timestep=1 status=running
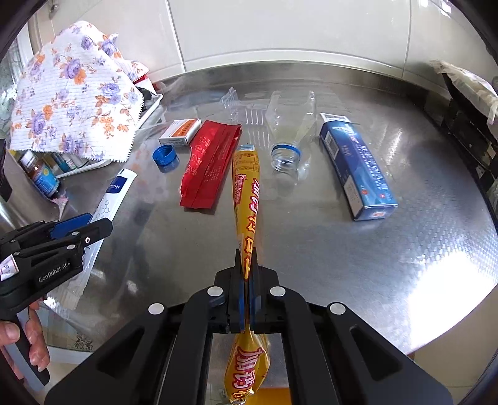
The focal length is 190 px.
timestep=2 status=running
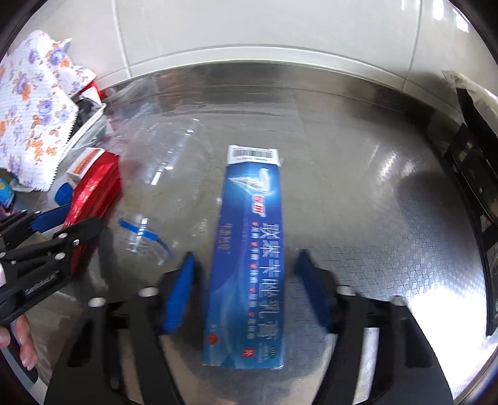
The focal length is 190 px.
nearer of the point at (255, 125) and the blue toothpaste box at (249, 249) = the blue toothpaste box at (249, 249)
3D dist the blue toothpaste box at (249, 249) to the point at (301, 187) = 8.3 cm
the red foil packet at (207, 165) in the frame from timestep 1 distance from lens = 21.0 cm
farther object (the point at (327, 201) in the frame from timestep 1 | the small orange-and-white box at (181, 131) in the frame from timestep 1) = the small orange-and-white box at (181, 131) in the frame from timestep 1
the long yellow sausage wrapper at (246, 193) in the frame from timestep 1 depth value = 12.5 cm
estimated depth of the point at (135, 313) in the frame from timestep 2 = 5.7 cm
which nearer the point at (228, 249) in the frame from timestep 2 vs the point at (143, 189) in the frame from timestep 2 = the point at (228, 249) in the frame from timestep 2
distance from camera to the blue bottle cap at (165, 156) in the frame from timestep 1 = 22.3 cm
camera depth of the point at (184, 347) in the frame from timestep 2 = 9.0 cm
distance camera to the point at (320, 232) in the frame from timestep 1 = 15.7 cm
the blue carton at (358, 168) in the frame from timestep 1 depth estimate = 15.9 cm
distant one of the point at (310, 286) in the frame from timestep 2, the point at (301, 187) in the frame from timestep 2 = the point at (301, 187) in the frame from timestep 2
